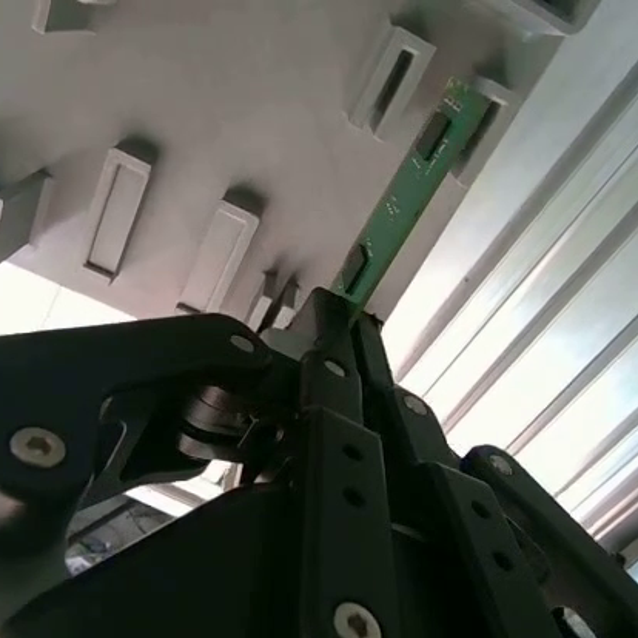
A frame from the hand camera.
Question: What depth does the camera see the visible green strip at?
Answer: That's 15.6 centimetres.

Question: How long does the visible green strip measure from end to end?
Answer: It's about 6.1 centimetres long.

